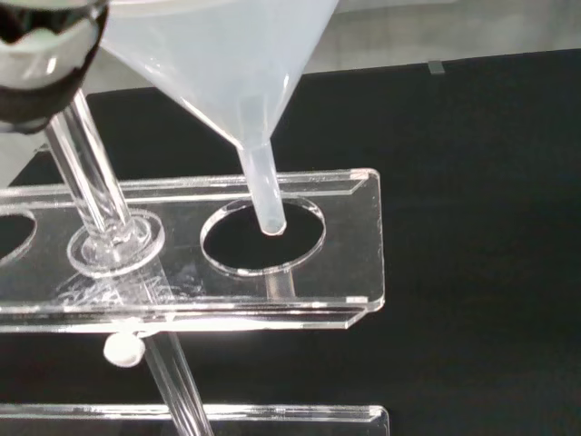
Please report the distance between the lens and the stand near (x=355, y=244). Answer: From where the picture was taken, the stand near (x=355, y=244) is about 18.9 centimetres away.
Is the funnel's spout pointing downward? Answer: Yes, it points down.
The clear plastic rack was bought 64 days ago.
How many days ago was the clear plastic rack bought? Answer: The clear plastic rack was bought 64 days ago.
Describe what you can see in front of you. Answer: A translucent plastic funnel is held above a clear plastic rack, with its spout over a round hole. A clear rod runs through the rack, and a small white ball-shaped piece sits just below the upper shelf. The surface behind is mostly black, with a grey area at the top.
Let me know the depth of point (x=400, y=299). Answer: From the lens, point (x=400, y=299) is about 42.1 centimetres away.
